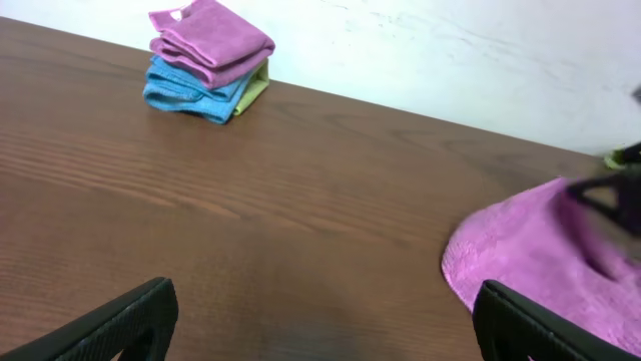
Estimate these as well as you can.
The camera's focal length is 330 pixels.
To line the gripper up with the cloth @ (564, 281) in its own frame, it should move 0.262 m right and 0.178 m down.
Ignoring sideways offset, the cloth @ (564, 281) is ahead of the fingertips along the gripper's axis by 0.196 m.
